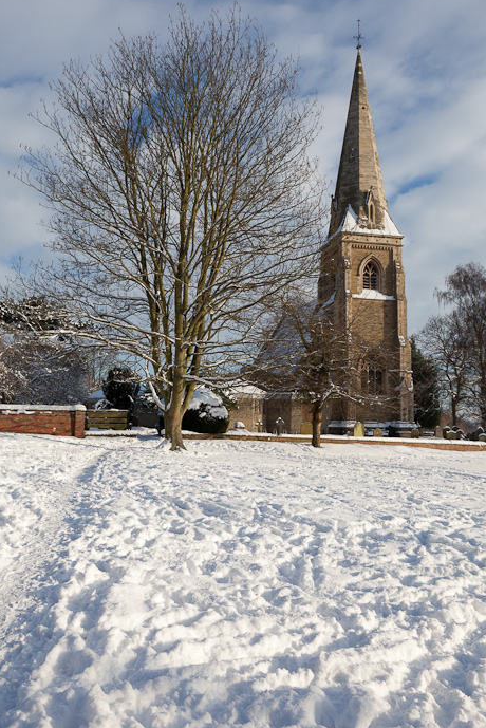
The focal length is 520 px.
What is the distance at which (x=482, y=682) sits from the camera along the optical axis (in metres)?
2.52

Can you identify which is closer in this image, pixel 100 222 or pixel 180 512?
pixel 180 512

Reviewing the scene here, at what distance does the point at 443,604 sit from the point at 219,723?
1794 millimetres

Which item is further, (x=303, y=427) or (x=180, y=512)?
(x=303, y=427)

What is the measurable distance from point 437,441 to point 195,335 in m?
13.7

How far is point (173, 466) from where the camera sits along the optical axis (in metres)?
10.3

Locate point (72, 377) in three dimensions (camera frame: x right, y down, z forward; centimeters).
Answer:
(-1105, 91, 3389)

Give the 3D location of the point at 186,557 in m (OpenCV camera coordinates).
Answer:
(-0.46, 1.56, 4.17)

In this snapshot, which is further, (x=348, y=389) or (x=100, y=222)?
(x=348, y=389)

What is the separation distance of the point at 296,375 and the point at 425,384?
82.8ft

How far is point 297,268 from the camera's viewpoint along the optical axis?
13.9 metres

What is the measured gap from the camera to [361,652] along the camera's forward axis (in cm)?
273

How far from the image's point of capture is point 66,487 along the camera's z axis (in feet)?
25.4

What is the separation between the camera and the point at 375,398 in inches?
721

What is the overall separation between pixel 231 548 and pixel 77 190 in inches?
461

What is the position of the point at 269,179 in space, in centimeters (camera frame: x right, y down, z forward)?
(71, -486, 1396)

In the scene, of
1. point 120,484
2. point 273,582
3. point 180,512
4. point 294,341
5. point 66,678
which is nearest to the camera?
point 66,678

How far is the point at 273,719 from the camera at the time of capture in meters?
2.21

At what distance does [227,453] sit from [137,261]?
587 centimetres

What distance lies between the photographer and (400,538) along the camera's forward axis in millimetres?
4736

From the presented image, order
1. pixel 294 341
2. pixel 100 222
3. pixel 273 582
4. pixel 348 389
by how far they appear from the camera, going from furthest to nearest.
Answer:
1. pixel 348 389
2. pixel 294 341
3. pixel 100 222
4. pixel 273 582

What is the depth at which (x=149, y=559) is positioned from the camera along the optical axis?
162 inches

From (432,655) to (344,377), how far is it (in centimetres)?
1785
